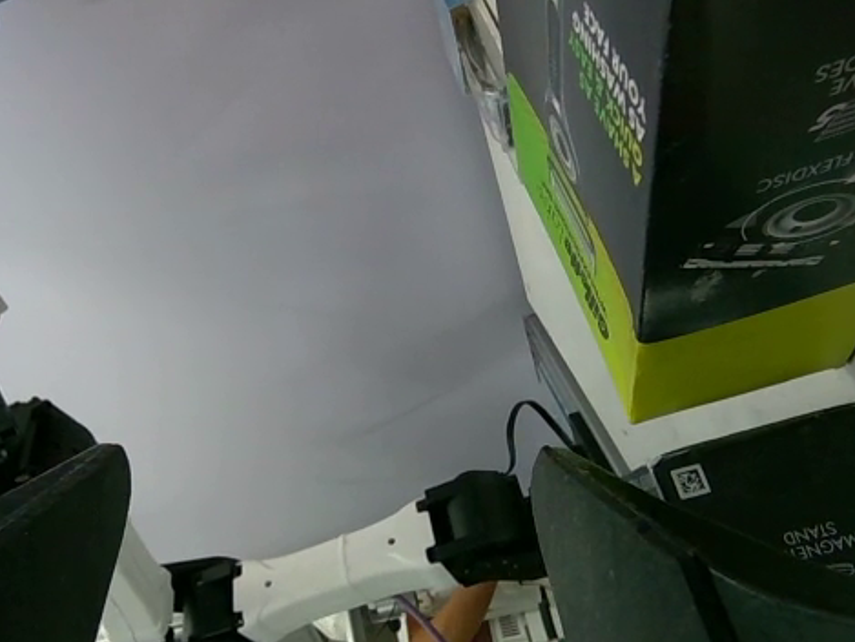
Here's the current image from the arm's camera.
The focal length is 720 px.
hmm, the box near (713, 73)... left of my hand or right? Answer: Right, I think.
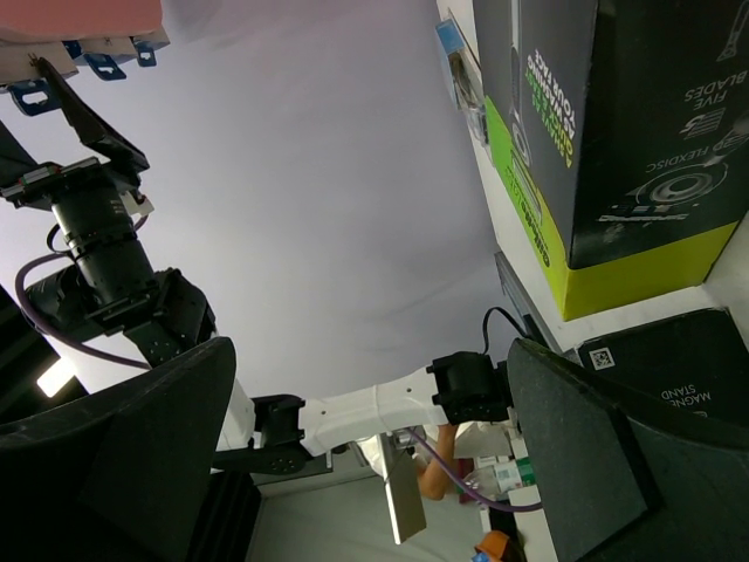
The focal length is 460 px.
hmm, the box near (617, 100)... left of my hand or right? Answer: Right, I think.
